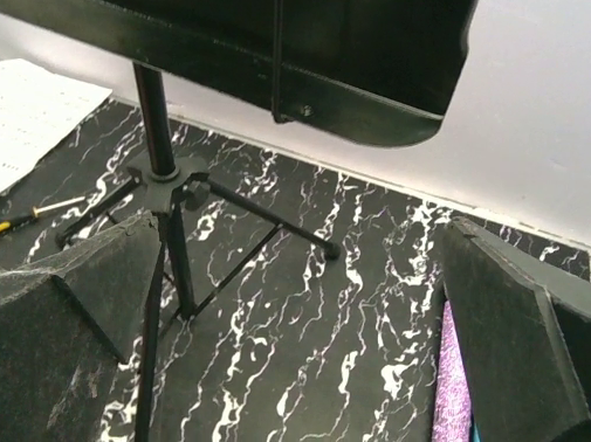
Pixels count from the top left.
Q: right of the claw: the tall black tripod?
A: nope
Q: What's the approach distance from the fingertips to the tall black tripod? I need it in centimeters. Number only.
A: 18.2
